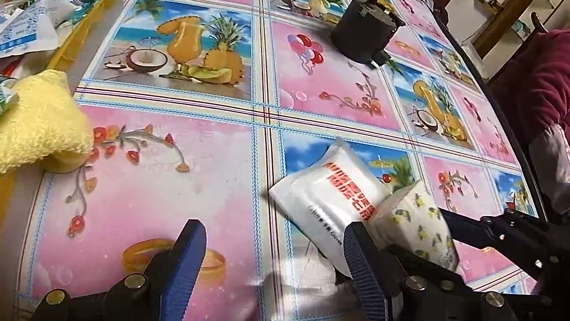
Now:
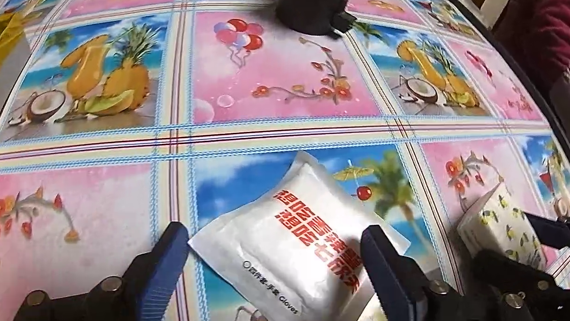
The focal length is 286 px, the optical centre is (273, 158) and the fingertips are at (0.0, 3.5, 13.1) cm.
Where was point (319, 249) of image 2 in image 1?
[355, 202]
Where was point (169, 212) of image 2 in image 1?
[266, 163]
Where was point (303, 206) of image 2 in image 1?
[343, 174]
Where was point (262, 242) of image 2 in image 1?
[320, 194]
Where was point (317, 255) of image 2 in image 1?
[353, 205]
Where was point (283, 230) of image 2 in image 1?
[333, 187]
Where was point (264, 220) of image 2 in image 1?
[320, 179]
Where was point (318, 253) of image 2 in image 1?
[354, 204]
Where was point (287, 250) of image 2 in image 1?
[336, 200]
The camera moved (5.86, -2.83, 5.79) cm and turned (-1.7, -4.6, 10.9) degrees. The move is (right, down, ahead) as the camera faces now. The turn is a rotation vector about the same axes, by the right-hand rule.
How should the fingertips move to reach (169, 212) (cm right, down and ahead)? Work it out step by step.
In image 1: (266, 163)
Lens distortion: small
With the camera's turn undone = (266, 163) rotated by (1.7, 4.6, -10.9) degrees = (289, 154)
Shift in x = 289 - 169 = 120 px
Pixels from centre = 289 - 273 = 16 px
Depth = (focal length * move right - pixels from centre * move ahead) / shift = (286 * 5.86 - 16 * 5.79) / 120 = (1675.96 - 92.64) / 120 = 1583.32 / 120 = 13.2 cm
Right of the camera: about -5.1 cm
Down from the camera: about 2.6 cm
From the fingertips = (right, down, depth) - fingertips = (-5.1, 2.6, 13.2) - (0.0, 3.5, 13.1) = (-5.1, -0.9, 0.1) cm
Would the fingertips close on that exact spot? no
